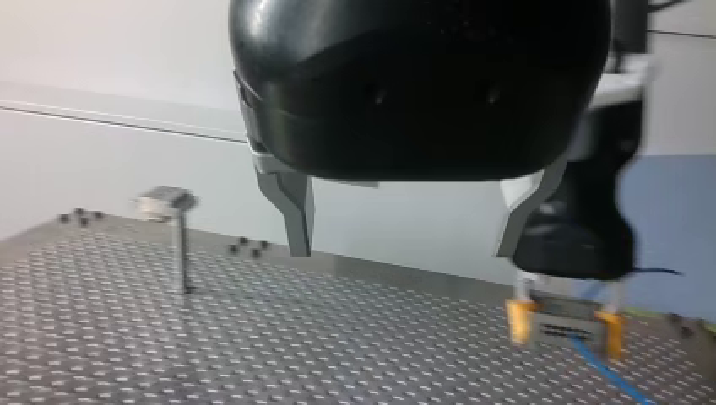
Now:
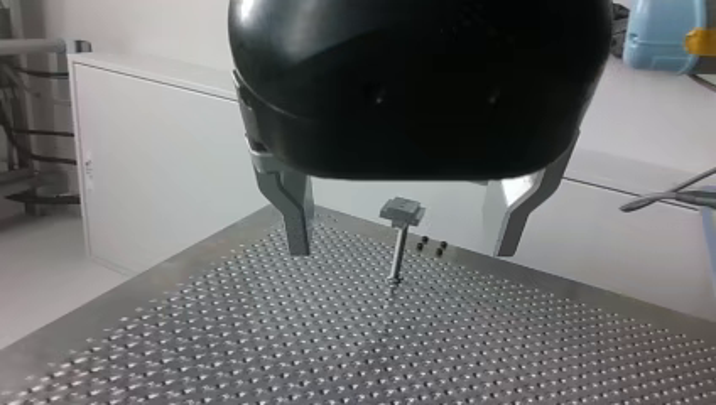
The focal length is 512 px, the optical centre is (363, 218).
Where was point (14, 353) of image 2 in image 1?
out of view
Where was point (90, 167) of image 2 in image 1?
out of view
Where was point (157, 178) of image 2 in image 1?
out of view
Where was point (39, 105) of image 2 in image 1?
out of view
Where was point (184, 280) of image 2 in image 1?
out of view
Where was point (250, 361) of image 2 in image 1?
out of view
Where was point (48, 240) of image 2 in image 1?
out of view
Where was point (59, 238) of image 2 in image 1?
out of view
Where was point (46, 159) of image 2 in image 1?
out of view
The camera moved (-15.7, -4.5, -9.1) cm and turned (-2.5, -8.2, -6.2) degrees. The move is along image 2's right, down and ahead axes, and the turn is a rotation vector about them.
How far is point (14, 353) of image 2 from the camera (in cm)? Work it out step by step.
In image 1: out of view, so can't triangulate
Estimated depth ≈ 44.1 cm
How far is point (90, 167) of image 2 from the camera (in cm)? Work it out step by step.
In image 1: out of view, so can't triangulate
Estimated depth ≈ 168.3 cm
